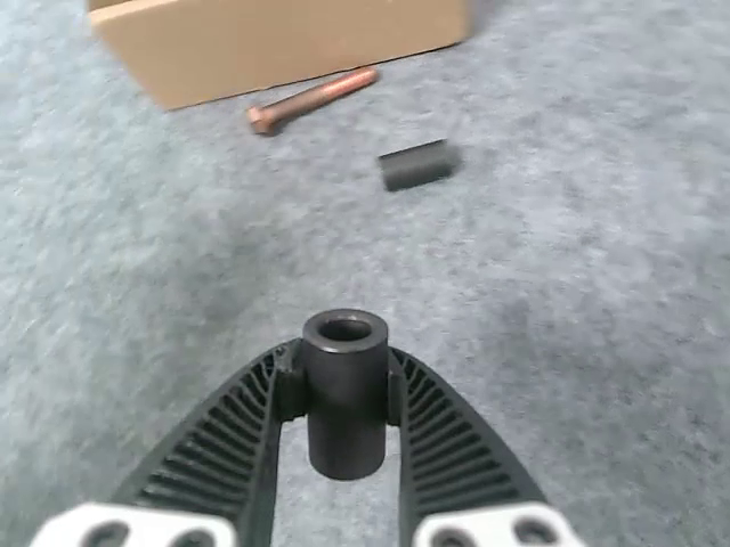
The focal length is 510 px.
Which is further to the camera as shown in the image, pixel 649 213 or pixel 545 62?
pixel 545 62

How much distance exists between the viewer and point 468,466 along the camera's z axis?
89mm

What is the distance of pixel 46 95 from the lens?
1.109 ft

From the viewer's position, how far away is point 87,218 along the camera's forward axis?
0.290 metres

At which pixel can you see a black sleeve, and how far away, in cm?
[345, 382], 11.4 cm

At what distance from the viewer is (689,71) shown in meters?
0.253

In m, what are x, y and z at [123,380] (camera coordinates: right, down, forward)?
(-0.121, 0.051, 0.247)

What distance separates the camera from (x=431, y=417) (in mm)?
105

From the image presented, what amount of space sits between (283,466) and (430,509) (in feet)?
0.495

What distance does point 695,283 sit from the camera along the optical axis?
21.4 cm

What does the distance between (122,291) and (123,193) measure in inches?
2.41

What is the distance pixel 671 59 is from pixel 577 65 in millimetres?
44

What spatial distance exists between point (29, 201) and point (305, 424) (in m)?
0.219

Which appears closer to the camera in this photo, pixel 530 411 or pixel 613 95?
pixel 530 411

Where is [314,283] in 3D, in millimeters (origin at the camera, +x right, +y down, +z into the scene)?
(-30, 5, 248)

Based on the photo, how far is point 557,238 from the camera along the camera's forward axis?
0.764ft

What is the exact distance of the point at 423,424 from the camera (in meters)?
0.102

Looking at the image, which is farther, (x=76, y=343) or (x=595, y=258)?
(x=76, y=343)
